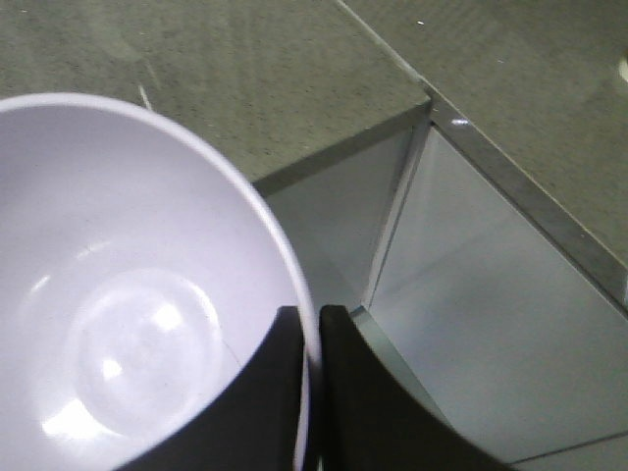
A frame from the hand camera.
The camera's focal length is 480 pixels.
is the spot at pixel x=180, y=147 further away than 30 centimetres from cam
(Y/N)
N

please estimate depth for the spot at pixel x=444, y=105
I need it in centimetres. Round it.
Around 51 centimetres

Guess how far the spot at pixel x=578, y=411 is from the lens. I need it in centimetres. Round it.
Around 61 centimetres

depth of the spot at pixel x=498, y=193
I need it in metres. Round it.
Around 0.52 metres

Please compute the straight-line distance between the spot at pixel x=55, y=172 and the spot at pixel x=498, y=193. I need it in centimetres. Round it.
Around 46 centimetres

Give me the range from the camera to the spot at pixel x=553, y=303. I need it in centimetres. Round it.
Around 53 centimetres

